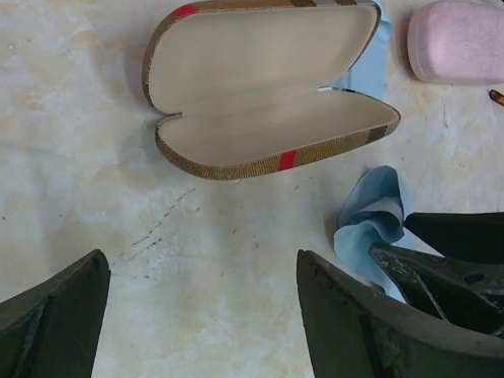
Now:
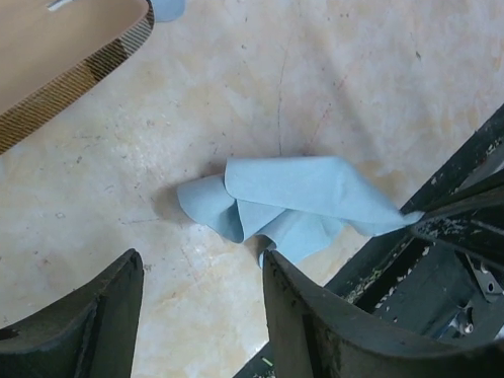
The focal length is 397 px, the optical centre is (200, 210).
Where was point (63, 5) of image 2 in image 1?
[326, 90]
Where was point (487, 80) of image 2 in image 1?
out of view
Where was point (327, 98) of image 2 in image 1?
hidden
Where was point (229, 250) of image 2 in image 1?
hidden
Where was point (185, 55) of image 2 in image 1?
[371, 149]
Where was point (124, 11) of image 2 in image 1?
[380, 110]
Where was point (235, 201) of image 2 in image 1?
moved
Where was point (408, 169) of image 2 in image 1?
hidden
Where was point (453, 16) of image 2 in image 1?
out of view
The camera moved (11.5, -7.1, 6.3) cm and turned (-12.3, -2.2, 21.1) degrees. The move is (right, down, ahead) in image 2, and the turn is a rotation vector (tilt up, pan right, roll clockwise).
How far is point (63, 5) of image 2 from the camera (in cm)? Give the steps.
In image 1: (326, 90)
Lens distortion: small
Without the rotation = (326, 90) rotated by (12.3, 2.2, -21.1) degrees = (282, -58)
Parallax in x = 282 - 63 = 219 px
Pixels from centre = 282 - 200 = 82 px
Depth = (focal length · move right - pixels from centre · move ahead) / parallax = (397 · 11.5 - 82 · 6.3) / 219 = (4565.5 - 516.6) / 219 = 4048.9 / 219 = 18.5 cm
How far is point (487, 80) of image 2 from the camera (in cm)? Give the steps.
In image 1: out of view, so can't triangulate
Estimated depth ≈ 34.1 cm
